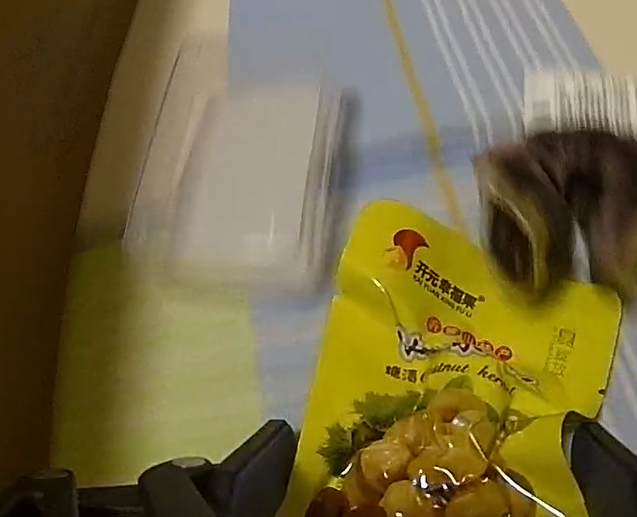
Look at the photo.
Distance of the point at [143, 280] relative to the point at [42, 101]? Give it in inches.
Answer:
I'd say 2.7 inches.
Distance of the point at [515, 110] relative to the point at [353, 46]? Give it in inches.
Answer:
I'd say 2.8 inches.
Distance of the point at [366, 491] relative to the point at [558, 356]? Give it in inches.
Answer:
I'd say 2.4 inches.
How far back from the lens is the point at [558, 356]? Give it in inches.
Answer:
6.1 inches, roughly.
what depth is the point at [143, 280] at
Give it in inches.
Answer:
The camera is 8.0 inches from the point at [143, 280].
